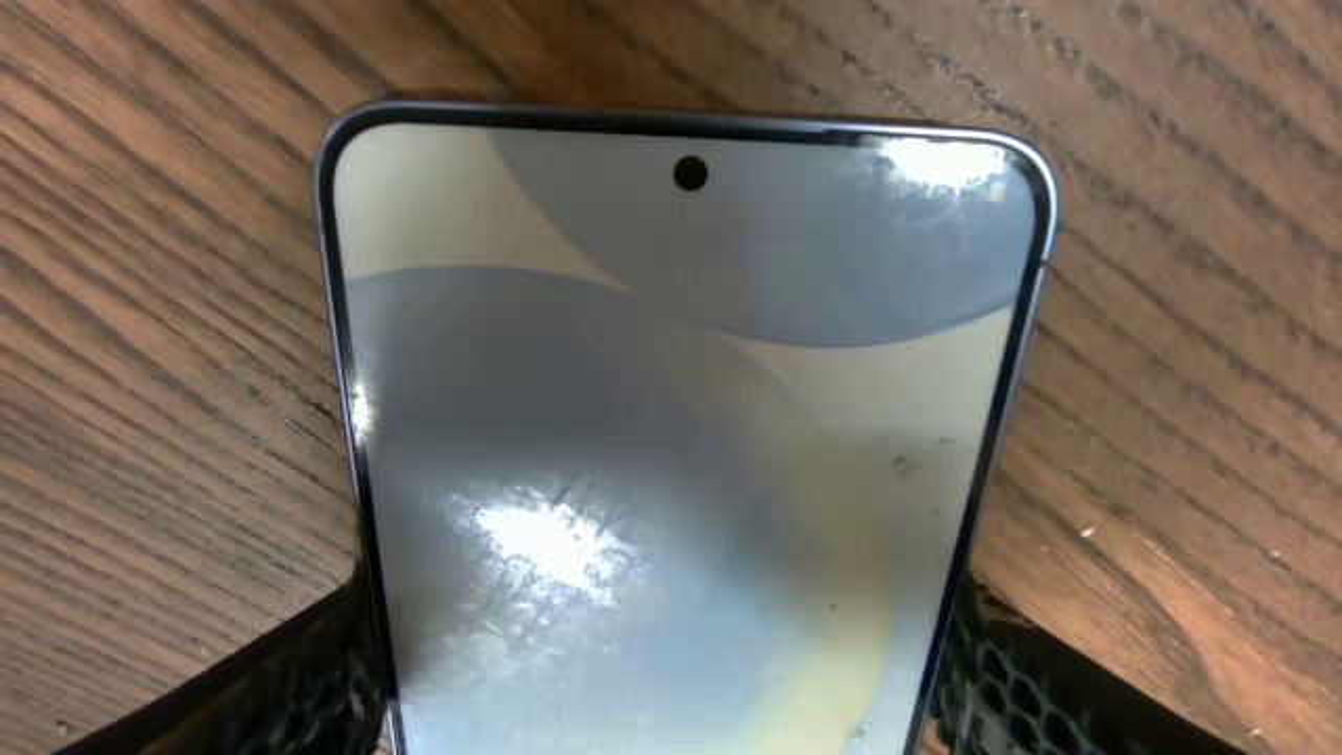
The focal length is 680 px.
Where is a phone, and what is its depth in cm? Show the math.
Pixel: (672, 378)
Edge pixels: (344, 427), (1001, 427)
Size in pixels = 1001 − 344 = 657 px
Physical size ≈ 7.7 cm
Depth = focal length × physical size / size in pixels = 680 × 7.7 / 657 = 8.0 cm
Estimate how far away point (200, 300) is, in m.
0.081
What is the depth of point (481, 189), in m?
0.070
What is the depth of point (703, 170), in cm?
6.9
